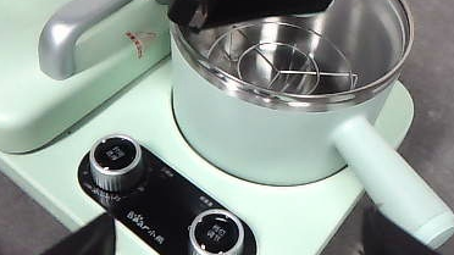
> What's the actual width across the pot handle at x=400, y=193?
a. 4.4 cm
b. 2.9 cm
b
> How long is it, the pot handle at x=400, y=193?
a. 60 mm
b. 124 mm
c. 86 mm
c
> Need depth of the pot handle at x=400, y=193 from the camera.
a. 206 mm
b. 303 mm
b
